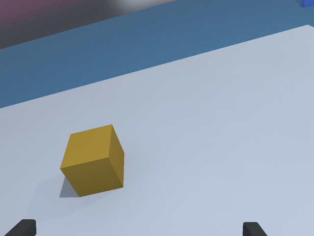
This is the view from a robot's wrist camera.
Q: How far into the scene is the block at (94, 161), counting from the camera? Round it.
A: 0.17 metres
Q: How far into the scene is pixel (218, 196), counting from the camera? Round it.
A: 0.16 metres
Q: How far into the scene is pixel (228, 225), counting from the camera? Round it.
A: 0.14 metres
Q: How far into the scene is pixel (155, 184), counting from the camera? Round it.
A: 0.18 metres
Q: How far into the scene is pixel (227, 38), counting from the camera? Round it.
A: 2.39 metres
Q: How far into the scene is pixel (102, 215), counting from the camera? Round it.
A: 0.17 metres
